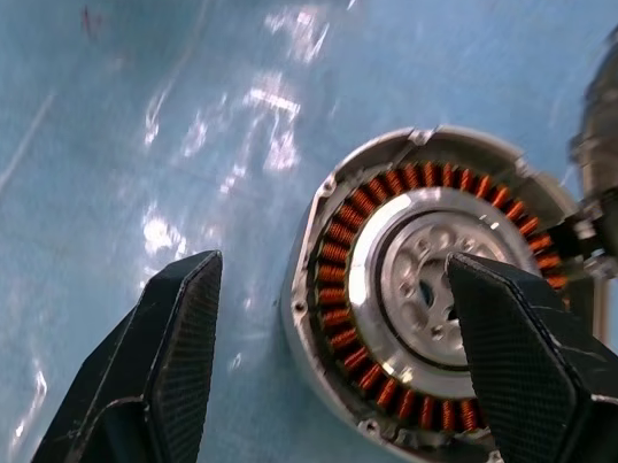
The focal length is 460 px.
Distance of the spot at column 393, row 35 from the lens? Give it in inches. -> approximately 7.5 in
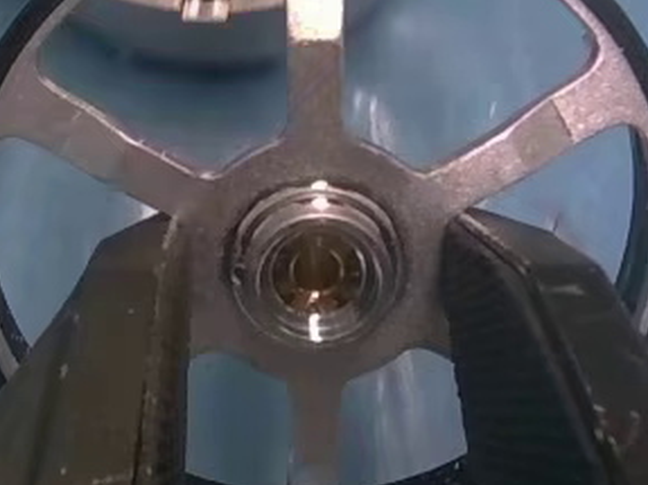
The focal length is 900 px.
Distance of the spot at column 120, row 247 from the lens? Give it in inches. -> approximately 3.3 in
